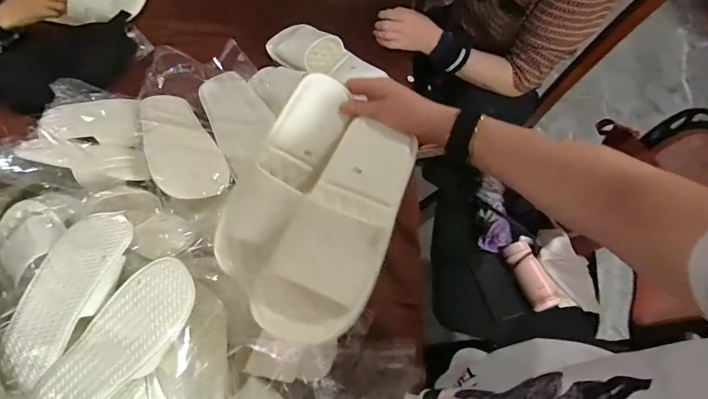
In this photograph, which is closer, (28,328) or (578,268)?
(28,328)

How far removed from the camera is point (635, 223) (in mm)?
326

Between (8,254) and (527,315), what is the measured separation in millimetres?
987

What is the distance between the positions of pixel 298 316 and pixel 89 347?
0.933 ft

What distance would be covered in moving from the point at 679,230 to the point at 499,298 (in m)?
0.703

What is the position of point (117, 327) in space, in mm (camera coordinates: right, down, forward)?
(-290, 157, 459)

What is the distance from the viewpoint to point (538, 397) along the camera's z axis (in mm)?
265

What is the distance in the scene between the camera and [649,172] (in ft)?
1.095

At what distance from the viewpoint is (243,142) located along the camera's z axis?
2.137 feet

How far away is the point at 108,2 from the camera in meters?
0.843

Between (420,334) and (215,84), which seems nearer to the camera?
(420,334)

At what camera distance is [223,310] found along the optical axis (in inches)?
19.52

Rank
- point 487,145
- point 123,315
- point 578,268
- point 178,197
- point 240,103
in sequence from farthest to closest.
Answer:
point 578,268
point 240,103
point 178,197
point 123,315
point 487,145

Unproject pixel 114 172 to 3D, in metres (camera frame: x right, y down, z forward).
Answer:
(-0.397, -0.045, 0.619)

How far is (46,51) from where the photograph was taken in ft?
2.656

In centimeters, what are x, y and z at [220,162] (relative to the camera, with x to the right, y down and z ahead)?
(-22.3, -6.2, 62.9)

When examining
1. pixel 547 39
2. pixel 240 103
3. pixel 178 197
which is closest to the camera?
pixel 178 197

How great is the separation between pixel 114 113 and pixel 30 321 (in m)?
0.374

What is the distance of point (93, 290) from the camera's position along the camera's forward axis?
47.2 centimetres

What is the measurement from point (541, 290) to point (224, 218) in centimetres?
74.5

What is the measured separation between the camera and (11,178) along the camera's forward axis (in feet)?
1.918

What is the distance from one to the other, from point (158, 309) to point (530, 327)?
2.627ft

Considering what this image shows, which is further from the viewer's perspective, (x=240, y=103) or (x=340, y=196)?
(x=240, y=103)
